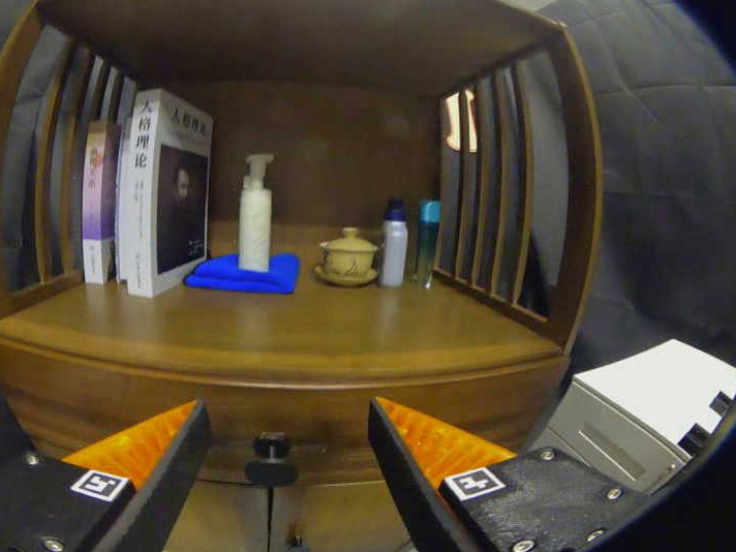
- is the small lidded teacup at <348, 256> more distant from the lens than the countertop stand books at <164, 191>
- Yep.
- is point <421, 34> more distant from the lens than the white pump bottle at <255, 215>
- Nope.
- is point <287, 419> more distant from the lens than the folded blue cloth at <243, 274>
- Nope.
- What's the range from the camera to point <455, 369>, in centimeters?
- Roughly 26.0 cm.
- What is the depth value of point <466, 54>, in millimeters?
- Roughly 337 mm.
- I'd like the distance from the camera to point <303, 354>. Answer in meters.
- Roughly 0.256 m.
